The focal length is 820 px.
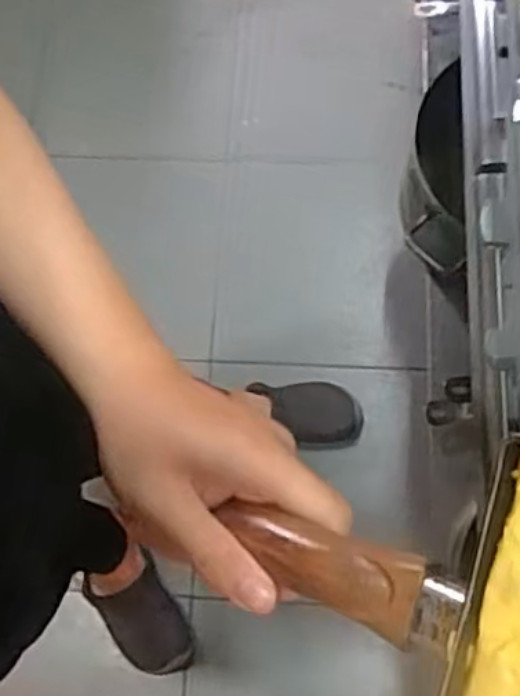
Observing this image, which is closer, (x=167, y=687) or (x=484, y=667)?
(x=484, y=667)

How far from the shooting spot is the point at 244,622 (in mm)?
1477

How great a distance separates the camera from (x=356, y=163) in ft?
5.445

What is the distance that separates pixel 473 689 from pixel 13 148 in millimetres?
335

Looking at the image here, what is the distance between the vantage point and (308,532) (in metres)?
0.352

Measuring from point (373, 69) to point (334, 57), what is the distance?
8.9 centimetres

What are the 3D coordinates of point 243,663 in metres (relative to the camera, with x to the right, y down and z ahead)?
(-0.027, 0.536, 1.435)

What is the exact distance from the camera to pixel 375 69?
5.464ft

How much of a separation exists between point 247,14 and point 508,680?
1682 millimetres

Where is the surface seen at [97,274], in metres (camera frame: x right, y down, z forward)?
(-0.084, -0.039, 0.424)

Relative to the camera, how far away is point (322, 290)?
1.644 metres

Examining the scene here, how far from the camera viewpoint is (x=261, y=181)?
5.580 feet

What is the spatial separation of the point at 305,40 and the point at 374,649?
1.212 m

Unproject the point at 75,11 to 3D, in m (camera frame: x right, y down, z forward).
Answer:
(-0.428, -0.781, 1.865)

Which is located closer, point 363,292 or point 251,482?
point 251,482

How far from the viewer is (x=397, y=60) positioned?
64.71 inches

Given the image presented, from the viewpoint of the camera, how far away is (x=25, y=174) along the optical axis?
426 mm

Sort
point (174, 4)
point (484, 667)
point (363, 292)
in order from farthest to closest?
point (174, 4), point (363, 292), point (484, 667)

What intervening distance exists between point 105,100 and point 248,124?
0.344m

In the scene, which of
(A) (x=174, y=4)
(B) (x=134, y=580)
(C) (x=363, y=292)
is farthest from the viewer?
(A) (x=174, y=4)

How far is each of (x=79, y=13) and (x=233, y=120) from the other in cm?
48.6

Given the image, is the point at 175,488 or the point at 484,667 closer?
the point at 484,667

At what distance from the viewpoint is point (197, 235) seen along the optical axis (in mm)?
1707
